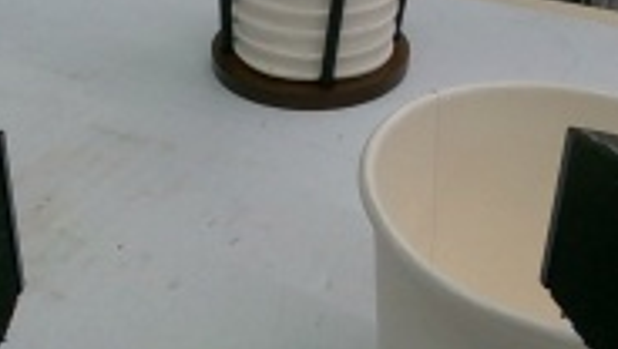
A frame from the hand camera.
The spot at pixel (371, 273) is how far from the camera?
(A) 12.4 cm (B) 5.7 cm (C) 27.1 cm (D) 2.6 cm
(C) 27.1 cm

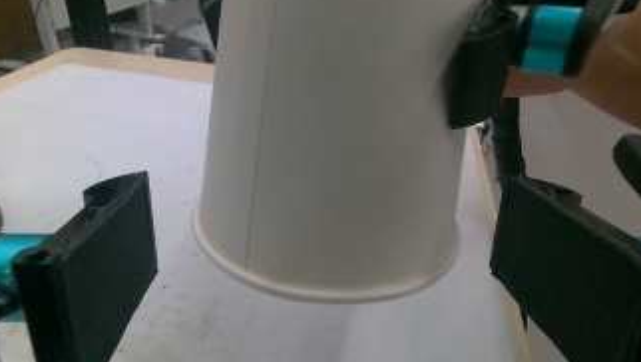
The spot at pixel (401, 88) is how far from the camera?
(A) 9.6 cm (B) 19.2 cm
(A) 9.6 cm

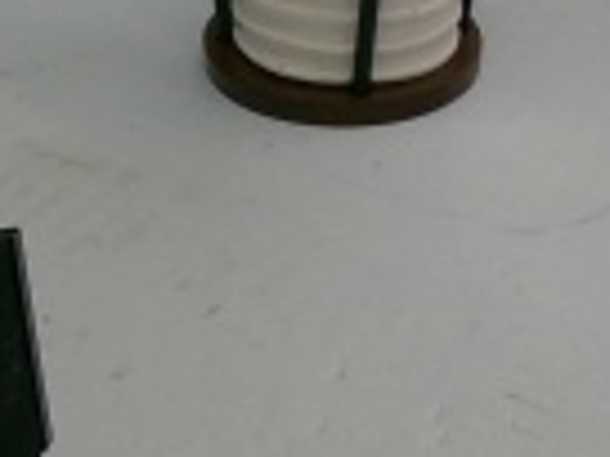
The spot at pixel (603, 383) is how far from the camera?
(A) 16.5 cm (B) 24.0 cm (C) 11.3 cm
(B) 24.0 cm

